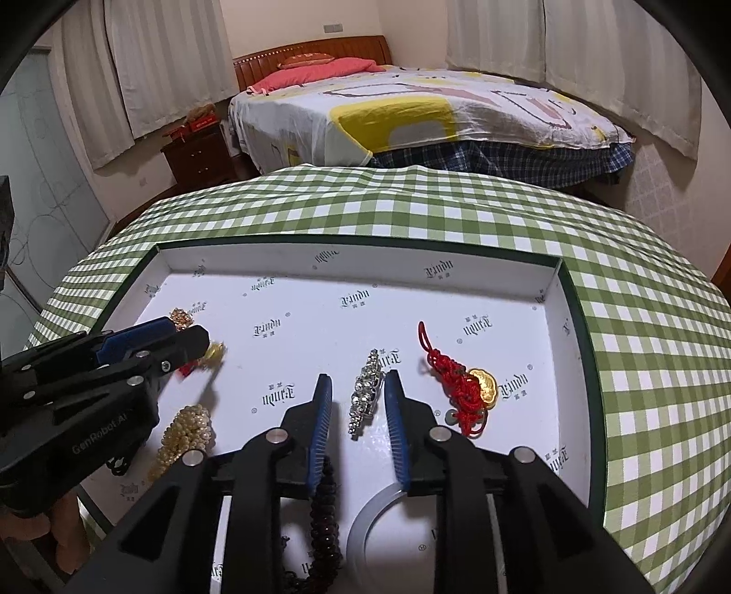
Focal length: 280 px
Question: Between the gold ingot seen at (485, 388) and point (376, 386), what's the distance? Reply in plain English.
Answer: I'd say 55 mm.

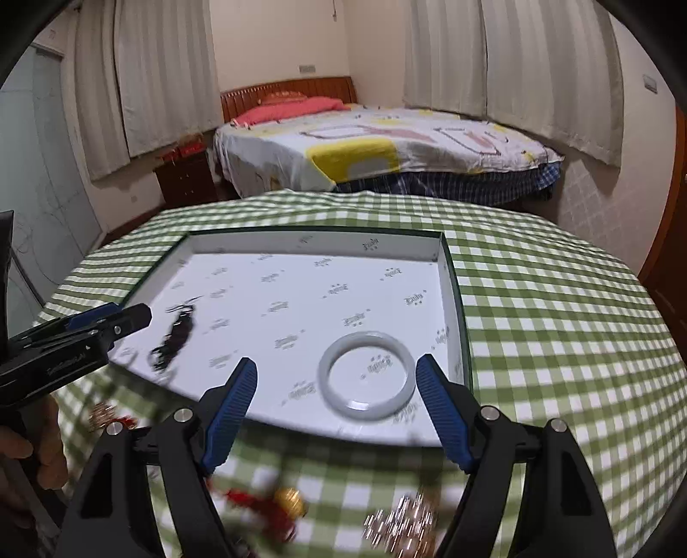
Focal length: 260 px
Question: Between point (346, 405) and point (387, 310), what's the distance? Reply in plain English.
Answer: I'd say 97 mm.

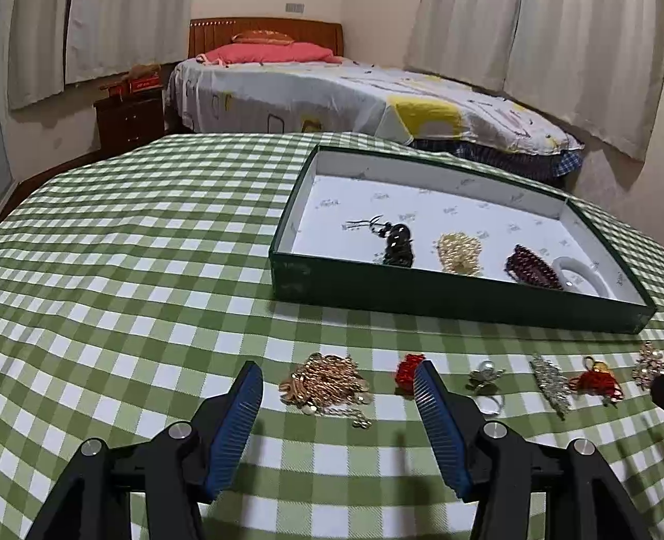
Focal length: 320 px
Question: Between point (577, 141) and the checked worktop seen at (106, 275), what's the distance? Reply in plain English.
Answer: I'd say 1874 mm.

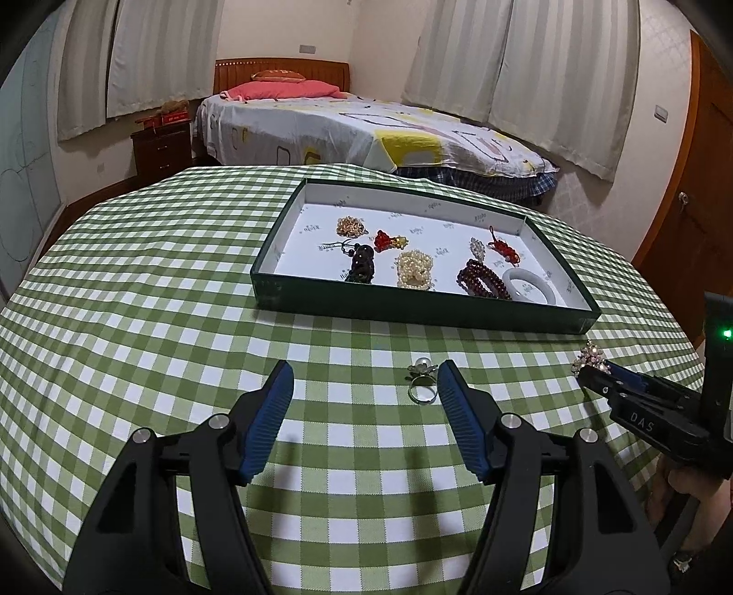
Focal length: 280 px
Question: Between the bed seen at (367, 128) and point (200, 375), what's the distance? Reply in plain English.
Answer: I'd say 592 mm.

